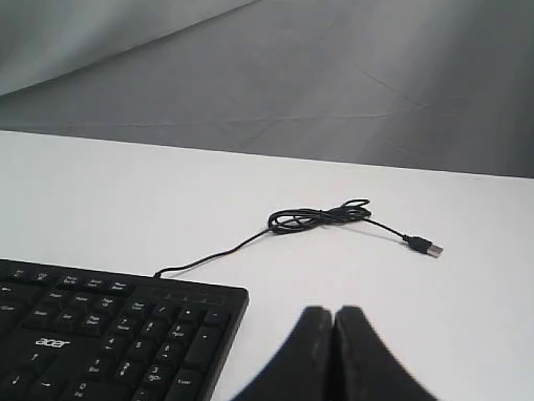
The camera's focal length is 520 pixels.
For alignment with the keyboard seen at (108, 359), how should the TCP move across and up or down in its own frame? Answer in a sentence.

You'd move 0.138 m left and 0.122 m down.

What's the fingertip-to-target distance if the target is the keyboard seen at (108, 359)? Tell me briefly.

My estimate: 0.260 m.

